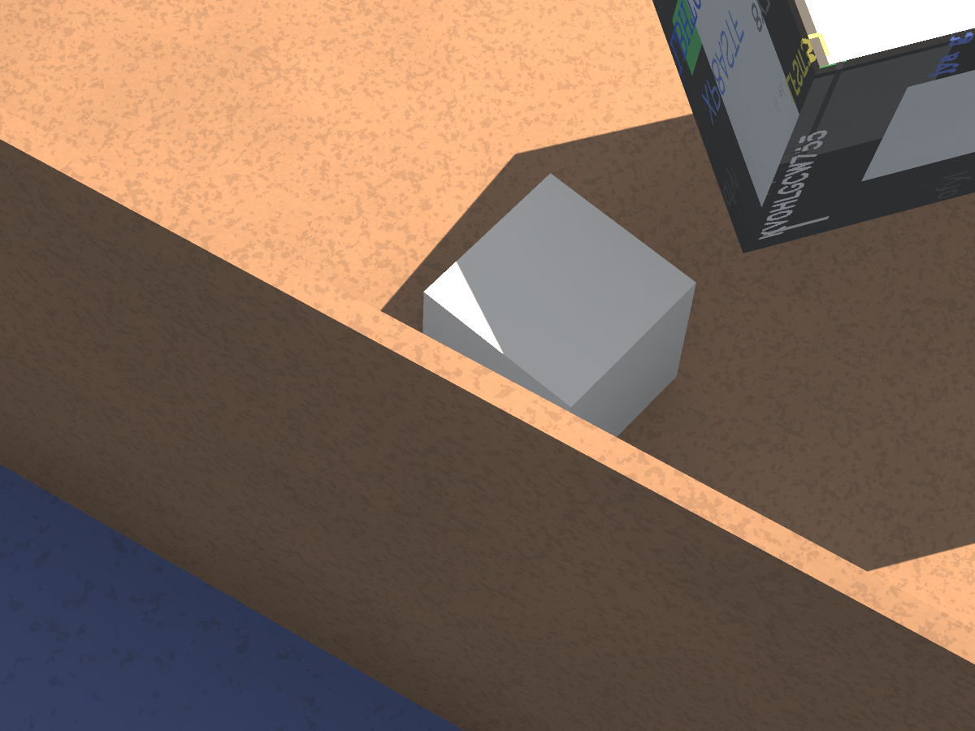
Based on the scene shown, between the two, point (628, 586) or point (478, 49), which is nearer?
point (628, 586)

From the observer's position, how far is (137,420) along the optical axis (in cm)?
40.3

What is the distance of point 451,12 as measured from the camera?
507 mm

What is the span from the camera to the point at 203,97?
0.495m

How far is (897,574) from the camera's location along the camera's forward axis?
1.473 ft

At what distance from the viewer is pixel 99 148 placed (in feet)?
1.601

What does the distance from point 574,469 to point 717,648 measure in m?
0.039

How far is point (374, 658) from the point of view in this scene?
0.430 m

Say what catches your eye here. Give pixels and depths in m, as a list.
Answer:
- cube (566,308): 0.434 m

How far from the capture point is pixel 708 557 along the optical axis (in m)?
0.331

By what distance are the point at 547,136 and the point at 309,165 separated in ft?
0.156

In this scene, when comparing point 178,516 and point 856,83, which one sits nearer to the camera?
point 856,83

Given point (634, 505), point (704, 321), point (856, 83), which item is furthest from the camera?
point (704, 321)

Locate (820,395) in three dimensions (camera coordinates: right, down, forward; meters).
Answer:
(0.062, 0.006, 0.467)

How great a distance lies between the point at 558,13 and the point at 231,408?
16.1 centimetres

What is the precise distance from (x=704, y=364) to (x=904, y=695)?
145 millimetres

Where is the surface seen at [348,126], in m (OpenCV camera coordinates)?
(-0.028, -0.047, 0.493)

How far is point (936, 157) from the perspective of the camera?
0.428 m
